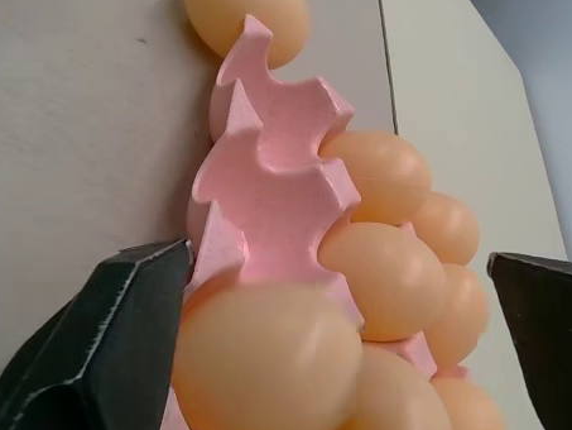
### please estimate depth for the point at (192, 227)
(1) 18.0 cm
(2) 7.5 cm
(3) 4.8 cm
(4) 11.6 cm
4

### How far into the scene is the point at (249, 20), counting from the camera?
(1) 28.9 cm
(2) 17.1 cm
2

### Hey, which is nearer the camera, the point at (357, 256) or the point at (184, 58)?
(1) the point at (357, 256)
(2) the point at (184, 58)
1

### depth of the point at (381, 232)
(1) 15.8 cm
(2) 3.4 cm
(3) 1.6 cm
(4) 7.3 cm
1

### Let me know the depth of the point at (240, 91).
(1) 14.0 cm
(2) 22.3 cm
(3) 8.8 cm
1

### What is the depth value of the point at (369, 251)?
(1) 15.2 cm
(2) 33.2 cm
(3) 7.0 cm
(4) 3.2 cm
1

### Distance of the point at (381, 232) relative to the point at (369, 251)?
1.0 cm.

